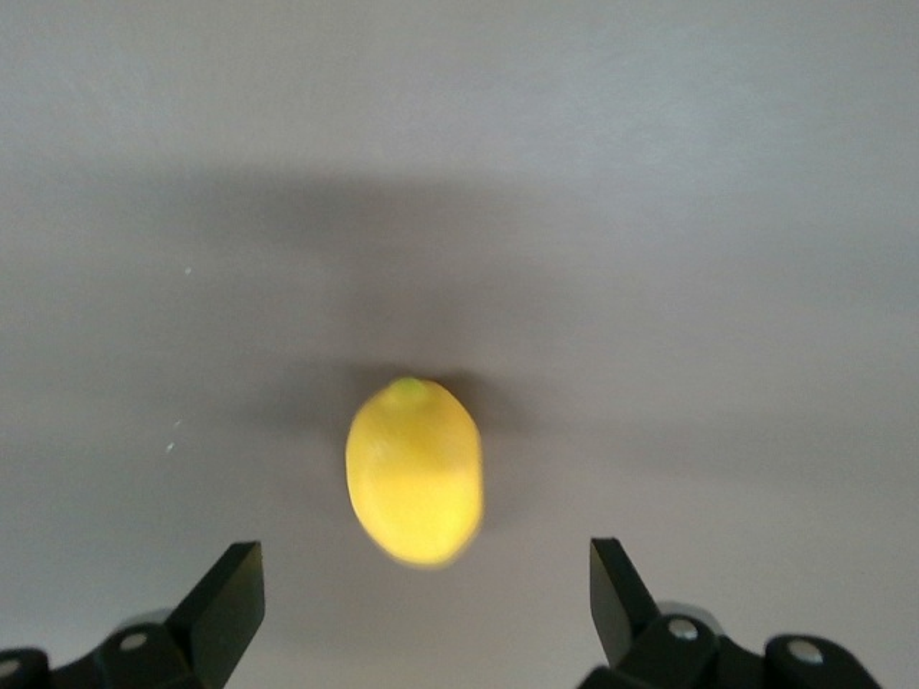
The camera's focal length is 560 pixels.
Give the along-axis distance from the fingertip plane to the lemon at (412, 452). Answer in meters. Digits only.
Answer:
0.070
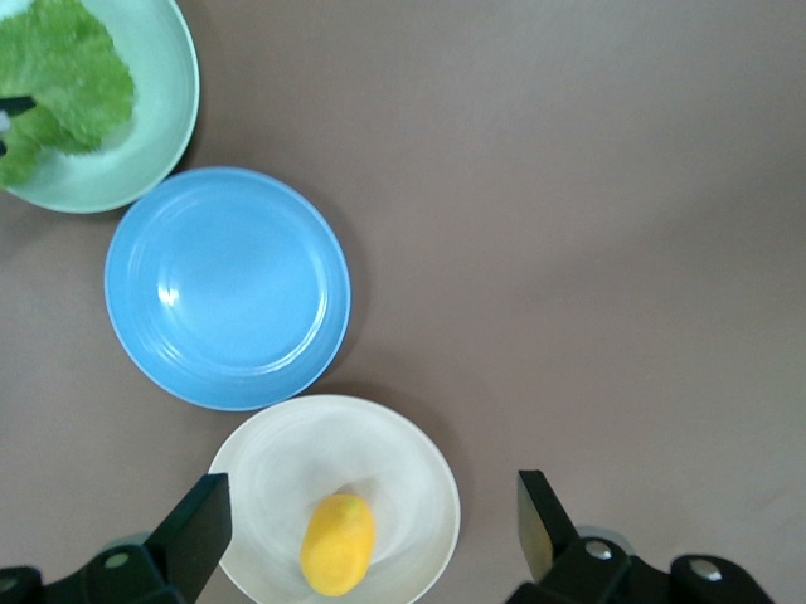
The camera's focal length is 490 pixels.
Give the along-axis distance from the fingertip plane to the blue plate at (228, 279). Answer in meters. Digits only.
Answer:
0.248
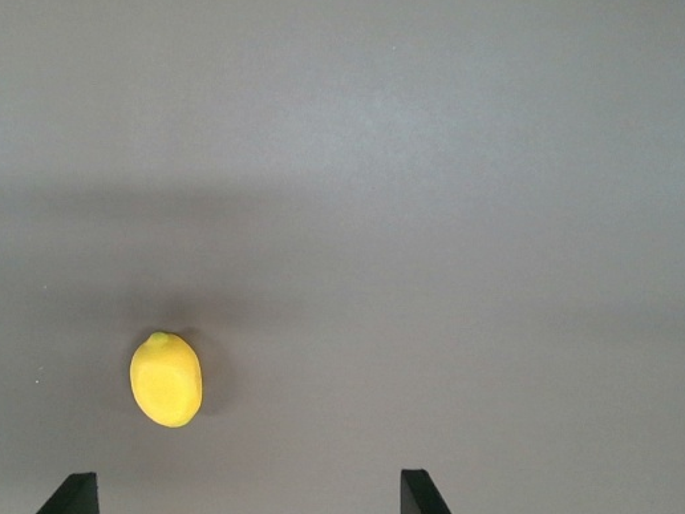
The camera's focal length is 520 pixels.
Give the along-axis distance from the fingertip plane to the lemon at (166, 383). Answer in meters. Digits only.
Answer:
0.284
